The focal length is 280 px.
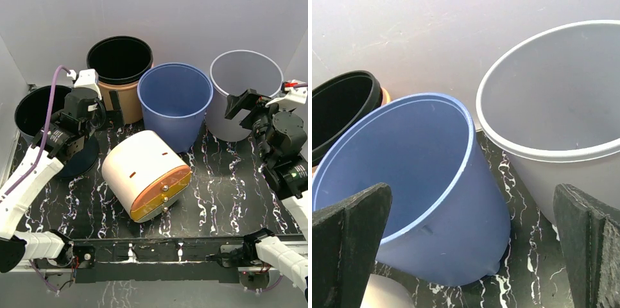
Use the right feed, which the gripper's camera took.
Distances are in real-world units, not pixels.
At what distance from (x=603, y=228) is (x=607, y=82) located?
41.3 cm

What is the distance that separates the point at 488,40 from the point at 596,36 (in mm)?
254

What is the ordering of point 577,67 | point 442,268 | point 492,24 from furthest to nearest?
point 492,24 → point 577,67 → point 442,268

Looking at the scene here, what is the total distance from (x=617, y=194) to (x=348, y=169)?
391 mm

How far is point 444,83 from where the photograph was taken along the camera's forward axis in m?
0.676

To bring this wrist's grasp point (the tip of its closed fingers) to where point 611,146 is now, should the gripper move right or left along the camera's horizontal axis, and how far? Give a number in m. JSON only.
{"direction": "right", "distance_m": 0.135}

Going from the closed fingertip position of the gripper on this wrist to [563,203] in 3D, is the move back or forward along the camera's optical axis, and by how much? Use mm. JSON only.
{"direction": "back", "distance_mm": 22}

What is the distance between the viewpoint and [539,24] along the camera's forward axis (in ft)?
1.818

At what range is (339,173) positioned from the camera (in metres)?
0.437

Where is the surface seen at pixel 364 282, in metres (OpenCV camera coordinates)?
(-0.042, 0.054, 0.118)

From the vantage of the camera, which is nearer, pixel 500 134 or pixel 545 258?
pixel 500 134

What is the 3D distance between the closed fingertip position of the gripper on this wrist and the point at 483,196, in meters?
0.222

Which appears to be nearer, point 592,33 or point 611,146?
point 611,146

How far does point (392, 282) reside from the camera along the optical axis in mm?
399

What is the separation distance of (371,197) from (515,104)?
356 millimetres

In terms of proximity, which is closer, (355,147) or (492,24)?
(355,147)

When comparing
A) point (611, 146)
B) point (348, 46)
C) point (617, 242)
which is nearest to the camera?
point (617, 242)

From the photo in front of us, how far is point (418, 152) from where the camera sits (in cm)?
51.2

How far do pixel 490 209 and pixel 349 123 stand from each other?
0.266 m

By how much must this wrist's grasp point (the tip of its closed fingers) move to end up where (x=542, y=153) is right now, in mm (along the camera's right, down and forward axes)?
(75, -19, 131)

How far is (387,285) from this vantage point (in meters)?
0.382

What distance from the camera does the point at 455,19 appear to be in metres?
0.564

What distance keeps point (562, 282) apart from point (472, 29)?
507 mm

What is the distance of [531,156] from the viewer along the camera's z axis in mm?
286

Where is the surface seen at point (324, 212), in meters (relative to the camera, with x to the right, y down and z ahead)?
(-0.049, 0.021, 0.101)

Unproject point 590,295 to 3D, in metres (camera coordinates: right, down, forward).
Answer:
(0.045, 0.051, 0.096)

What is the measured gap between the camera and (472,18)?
559mm
